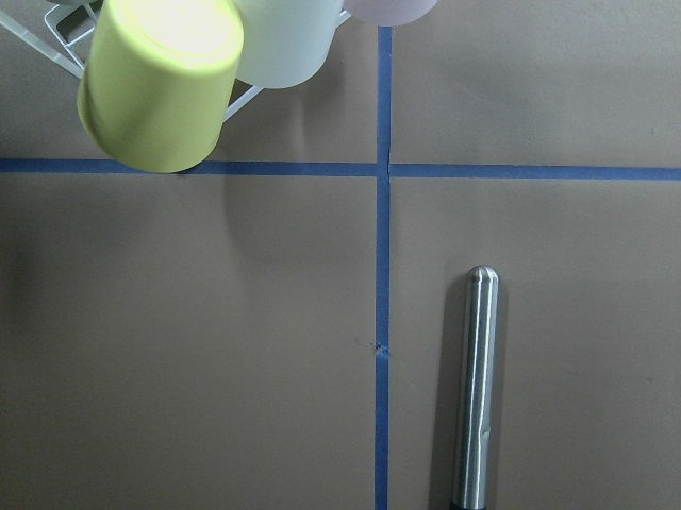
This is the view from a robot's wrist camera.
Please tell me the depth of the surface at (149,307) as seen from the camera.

around 35.8 centimeters

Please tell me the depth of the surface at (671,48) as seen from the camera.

around 37.2 centimeters

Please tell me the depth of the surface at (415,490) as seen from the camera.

around 37.1 centimeters

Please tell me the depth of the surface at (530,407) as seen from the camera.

around 37.5 centimeters

